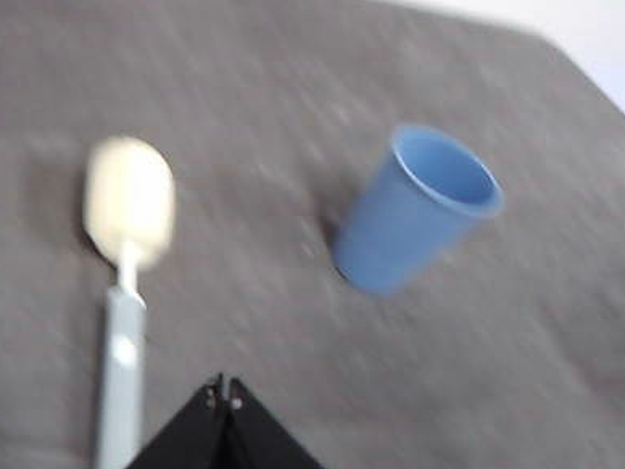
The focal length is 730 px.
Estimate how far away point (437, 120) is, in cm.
79.2
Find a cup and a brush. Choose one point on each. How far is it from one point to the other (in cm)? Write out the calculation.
Cup: pixel (416, 207), depth ≈ 47.1 cm
Brush: pixel (126, 290), depth ≈ 42.7 cm
Gap in the image plane ≈ 18.8 cm
Depth gap = 47.1 - 42.7 = 4.4 cm
Distance = sqrt(gap in the image plane^2 + depth gap^2) = sqrt(18.8^2 + 4.4^2) = 19.3 cm
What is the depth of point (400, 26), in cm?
93.3
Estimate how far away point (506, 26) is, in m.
1.095
